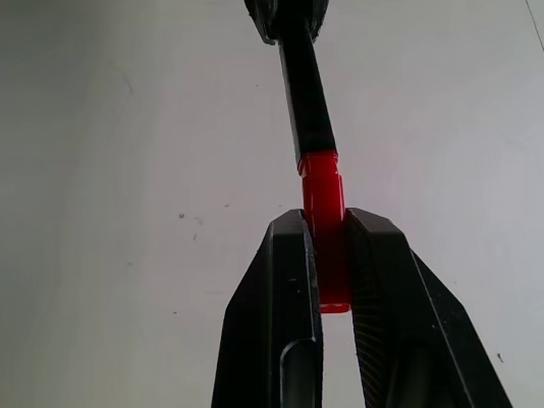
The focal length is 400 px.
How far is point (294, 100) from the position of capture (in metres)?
0.11

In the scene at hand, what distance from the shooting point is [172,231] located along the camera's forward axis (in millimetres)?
173

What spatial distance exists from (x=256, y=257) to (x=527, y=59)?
0.30m

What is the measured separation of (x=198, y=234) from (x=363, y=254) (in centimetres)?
10.8

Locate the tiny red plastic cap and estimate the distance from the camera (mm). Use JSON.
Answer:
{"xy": [326, 227], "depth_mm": 93}

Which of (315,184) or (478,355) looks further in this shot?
(315,184)

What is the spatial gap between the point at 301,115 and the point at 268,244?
1.76 inches

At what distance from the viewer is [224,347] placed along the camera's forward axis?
0.199 ft

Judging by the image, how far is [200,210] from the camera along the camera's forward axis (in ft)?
0.59

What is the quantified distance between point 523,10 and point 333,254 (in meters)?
0.33

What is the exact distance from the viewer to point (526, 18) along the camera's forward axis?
12.22 inches

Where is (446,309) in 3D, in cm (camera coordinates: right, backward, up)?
(2.8, -6.5, -1.7)

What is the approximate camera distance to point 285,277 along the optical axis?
2.65 inches

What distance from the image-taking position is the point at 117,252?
0.16m

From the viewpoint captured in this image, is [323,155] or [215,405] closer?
[215,405]

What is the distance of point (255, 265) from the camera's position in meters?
0.07

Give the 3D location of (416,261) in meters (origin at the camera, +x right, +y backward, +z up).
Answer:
(0.026, -0.072, -0.010)
